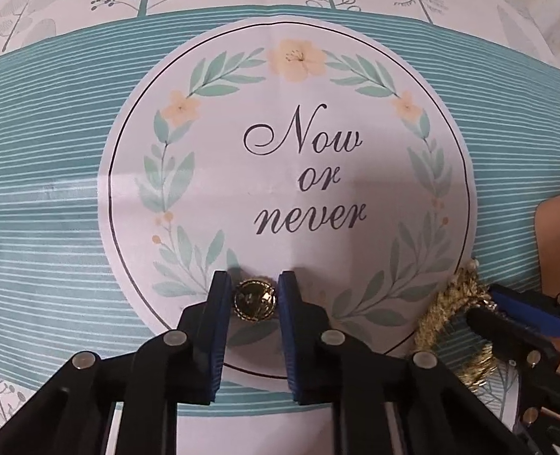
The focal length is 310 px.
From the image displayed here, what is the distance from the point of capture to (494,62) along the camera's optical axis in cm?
17.6

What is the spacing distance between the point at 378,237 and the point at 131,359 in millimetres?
118

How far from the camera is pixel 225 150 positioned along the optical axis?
14.1 centimetres

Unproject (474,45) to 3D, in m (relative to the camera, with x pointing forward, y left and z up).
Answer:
(0.176, -0.162, 0.140)

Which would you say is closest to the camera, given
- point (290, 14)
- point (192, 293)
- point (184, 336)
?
point (184, 336)

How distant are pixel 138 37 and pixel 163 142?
0.080m

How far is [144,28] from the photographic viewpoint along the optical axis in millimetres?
146

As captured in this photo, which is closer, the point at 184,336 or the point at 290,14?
the point at 184,336

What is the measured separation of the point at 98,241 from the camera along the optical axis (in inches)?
5.04

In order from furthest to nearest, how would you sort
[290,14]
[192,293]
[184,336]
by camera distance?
1. [290,14]
2. [192,293]
3. [184,336]

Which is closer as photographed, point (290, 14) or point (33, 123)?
point (33, 123)

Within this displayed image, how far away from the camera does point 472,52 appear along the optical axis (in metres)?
0.174

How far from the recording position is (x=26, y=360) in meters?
0.113

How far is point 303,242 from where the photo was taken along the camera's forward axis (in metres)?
0.139

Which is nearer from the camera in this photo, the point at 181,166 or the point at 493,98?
the point at 181,166

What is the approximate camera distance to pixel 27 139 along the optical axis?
5.08 inches

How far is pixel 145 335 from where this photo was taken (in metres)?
0.125

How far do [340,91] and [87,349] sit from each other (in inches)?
7.47

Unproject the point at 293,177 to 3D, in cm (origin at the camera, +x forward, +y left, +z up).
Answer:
(14.2, -0.7, 2.4)

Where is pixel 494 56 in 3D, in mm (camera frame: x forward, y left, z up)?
(178, -186, 136)

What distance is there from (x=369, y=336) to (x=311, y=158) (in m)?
0.091
